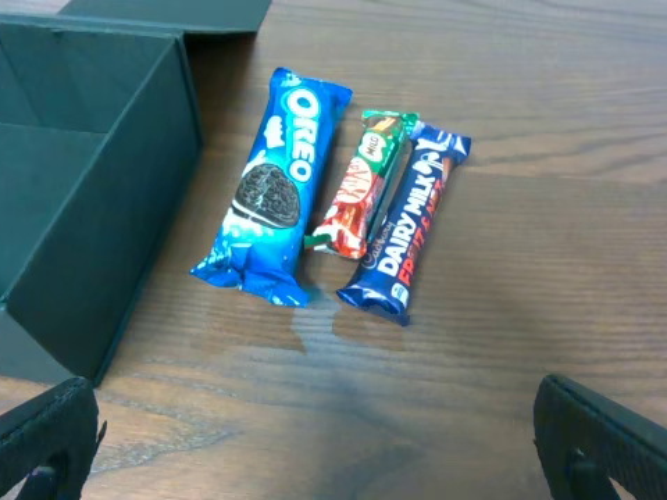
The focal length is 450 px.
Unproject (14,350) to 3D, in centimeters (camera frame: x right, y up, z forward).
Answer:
(-12.9, -4.1, 17.4)

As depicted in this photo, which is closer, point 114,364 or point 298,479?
point 298,479

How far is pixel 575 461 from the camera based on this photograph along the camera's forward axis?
0.08 metres

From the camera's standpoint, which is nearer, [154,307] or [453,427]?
[453,427]

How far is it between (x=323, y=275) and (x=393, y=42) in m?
0.27

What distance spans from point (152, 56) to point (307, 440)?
229 millimetres

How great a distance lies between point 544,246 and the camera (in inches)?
10.91

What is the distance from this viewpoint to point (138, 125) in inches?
8.68

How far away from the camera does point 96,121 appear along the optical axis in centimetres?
30.1

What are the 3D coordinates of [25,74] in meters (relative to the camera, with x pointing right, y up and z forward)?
(-0.197, 0.113, 0.275)

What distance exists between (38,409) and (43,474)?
0.61 inches

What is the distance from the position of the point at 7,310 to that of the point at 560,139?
1.158 ft

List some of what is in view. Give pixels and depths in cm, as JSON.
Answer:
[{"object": "Oreo pack", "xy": [268, 188], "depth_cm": 23.3}, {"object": "Dairy Milk bar", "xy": [413, 214], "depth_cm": 25.1}]

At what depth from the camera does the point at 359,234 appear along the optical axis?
0.788 ft

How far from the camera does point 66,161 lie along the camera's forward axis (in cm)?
29.3

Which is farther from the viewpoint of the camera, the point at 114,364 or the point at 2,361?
the point at 114,364

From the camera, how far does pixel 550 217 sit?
29.2cm

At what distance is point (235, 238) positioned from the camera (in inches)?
8.38
